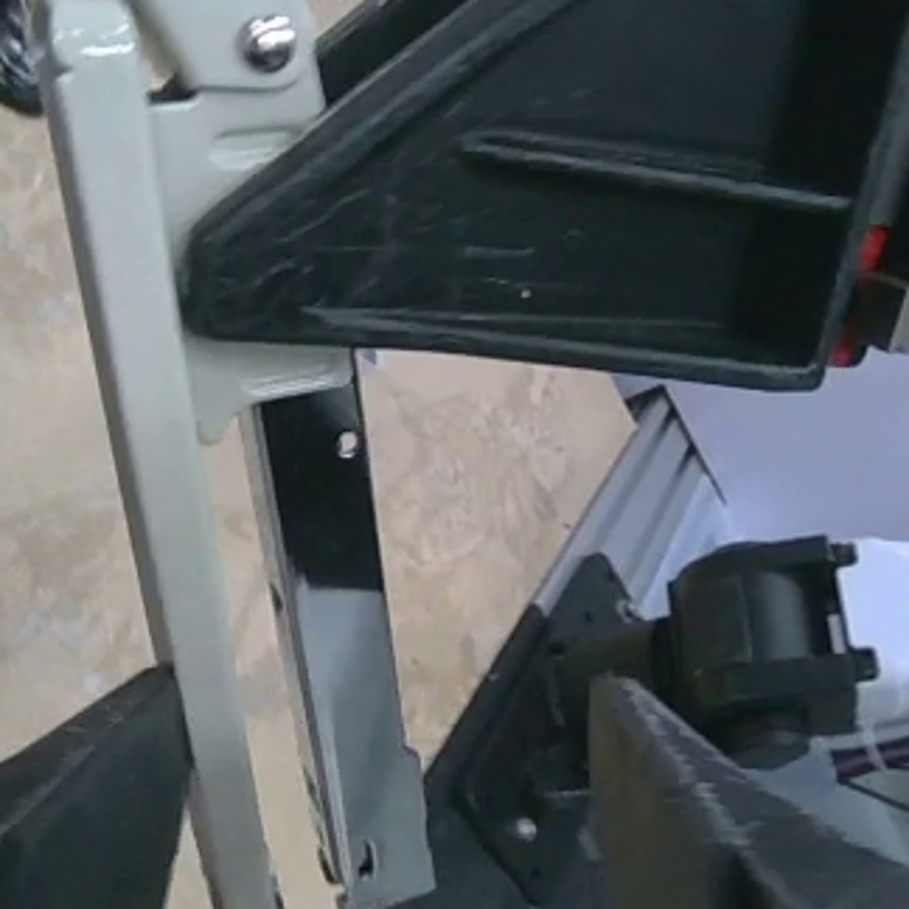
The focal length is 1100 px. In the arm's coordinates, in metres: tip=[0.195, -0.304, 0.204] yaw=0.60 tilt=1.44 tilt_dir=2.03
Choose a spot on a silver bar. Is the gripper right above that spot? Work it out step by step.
Silver bar: at (304, 441)
Spot straight below the gripper: (308, 727)
Error right in the image: about -0.022 m
Error up in the image: about 0.028 m
Image right, in the arm's axes = (cos(yaw), sin(yaw)) = (cos(0.60), sin(0.60)) = (0.825, 0.565)
Image up, in the arm's axes = (-sin(yaw), cos(yaw)) = (-0.565, 0.825)
Move = error right * image right + error up * image up = -0.022 * (0.825, 0.565) + 0.028 * (-0.565, 0.825) = (-0.034, 0.011) m
Goal = tip + move = (0.195, -0.304) + (-0.034, 0.011) = (0.161, -0.293) m
Distance to move = sqrt((-0.034)^2 + 0.011^2) = 0.036 m
Lined up (within 0.02 m)? 0.036 >= 0.02, so no
